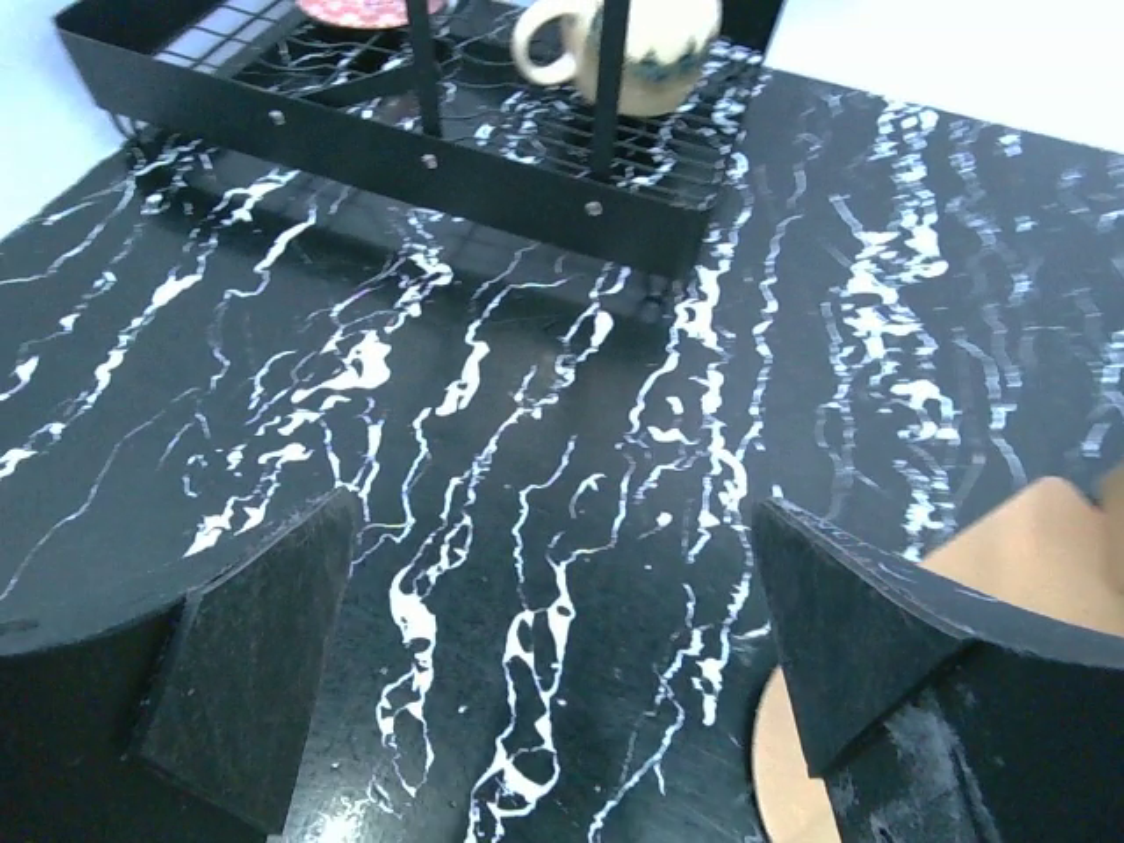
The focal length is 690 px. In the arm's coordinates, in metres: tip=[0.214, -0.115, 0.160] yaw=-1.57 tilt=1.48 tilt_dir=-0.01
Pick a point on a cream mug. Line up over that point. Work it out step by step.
Cream mug: at (670, 39)
Going straight down, the gripper lands at: (529, 697)
Error right in the image ~ 0.070 m
Error up in the image ~ 0.365 m
Image right, in the arm's axes = (cos(yaw), sin(yaw)) = (cos(-1.57), sin(-1.57)) = (0.001, -1.000)
Image up, in the arm's axes = (-sin(yaw), cos(yaw)) = (1.000, 0.001)
Move = error right * image right + error up * image up = 0.070 * (0.001, -1.000) + 0.365 * (1.000, 0.001) = (0.365, -0.070) m
New position = tip + move = (0.214, -0.115) + (0.365, -0.070) = (0.579, -0.185) m
Distance to move = sqrt(0.365**2 + (-0.070)**2) = 0.372 m
Lined up to begin with (within 0.02 m)? 0.372 >= 0.02, so no
